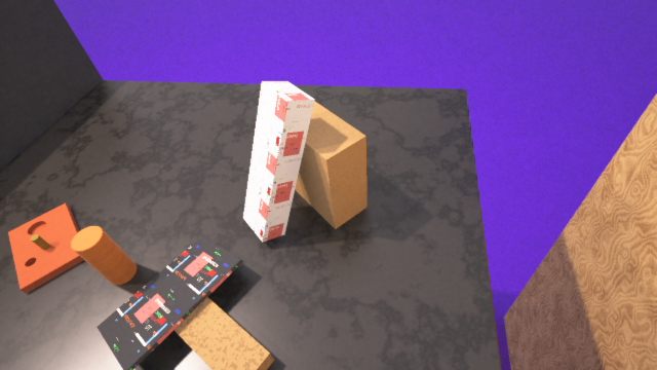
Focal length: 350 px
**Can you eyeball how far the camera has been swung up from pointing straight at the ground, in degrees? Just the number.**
43

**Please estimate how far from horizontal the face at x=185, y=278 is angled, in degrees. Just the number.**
17

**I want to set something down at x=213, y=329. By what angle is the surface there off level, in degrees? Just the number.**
0

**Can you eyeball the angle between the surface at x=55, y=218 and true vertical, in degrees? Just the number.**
90

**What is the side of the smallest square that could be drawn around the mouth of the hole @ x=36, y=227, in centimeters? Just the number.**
2.2

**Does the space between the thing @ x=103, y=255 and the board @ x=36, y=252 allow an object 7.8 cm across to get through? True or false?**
false

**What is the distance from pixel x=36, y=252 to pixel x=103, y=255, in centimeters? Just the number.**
14.2

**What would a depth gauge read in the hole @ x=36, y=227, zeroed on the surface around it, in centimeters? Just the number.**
0.6

